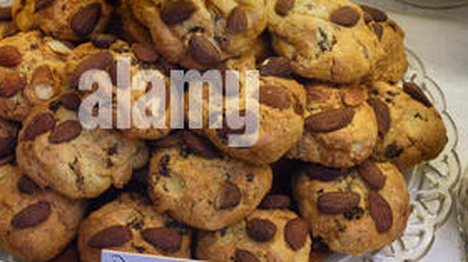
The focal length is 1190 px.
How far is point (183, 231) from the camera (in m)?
0.748
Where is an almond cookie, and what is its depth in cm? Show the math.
Pixel: (203, 10)
Endpoints: (132, 10), (266, 10)
Size in pixels = 266 - 132 = 134 px
Physical size ~ 8.3 cm
Depth = focal length * physical size / size in pixels = 1190 * 8.3 / 134 = 73.7 cm
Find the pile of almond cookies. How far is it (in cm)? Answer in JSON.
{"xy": [164, 166], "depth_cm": 74.0}
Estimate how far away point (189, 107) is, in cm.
72.5
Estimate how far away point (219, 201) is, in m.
0.729
